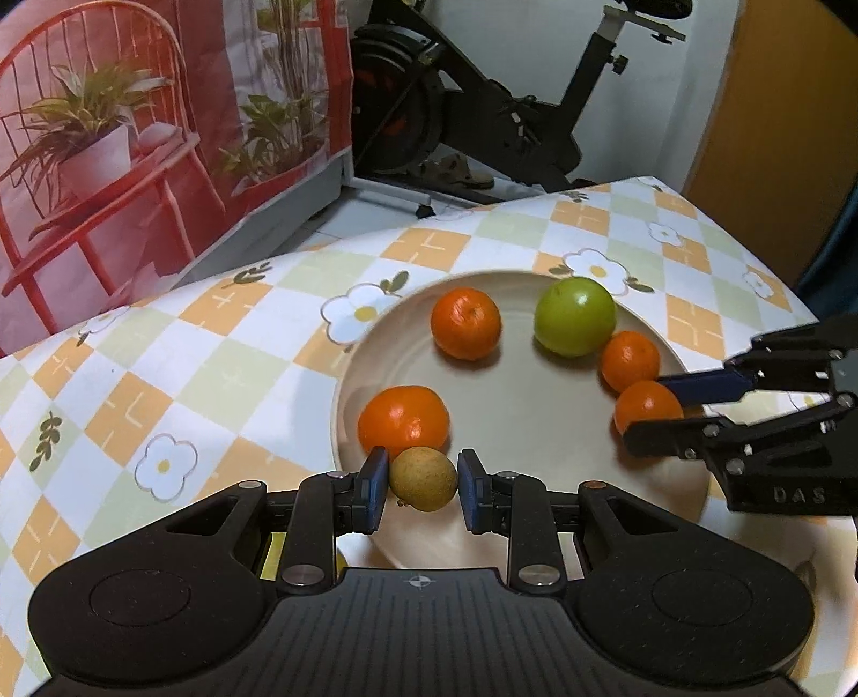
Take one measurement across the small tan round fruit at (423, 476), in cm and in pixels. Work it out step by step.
Real size: about 2.4 cm
Opposite edges: (423, 446), (423, 511)
Size in pixels = 511 - 446 = 65 px
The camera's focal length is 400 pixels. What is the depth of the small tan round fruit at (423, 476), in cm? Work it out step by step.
Depth = focal length * real size / size in pixels = 400 * 2.4 / 65 = 14.8 cm
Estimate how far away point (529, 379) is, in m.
0.223
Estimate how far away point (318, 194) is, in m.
1.075
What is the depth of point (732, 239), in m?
0.349
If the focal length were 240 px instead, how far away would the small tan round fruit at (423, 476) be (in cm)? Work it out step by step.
Depth = focal length * real size / size in pixels = 240 * 2.4 / 65 = 8.9 cm
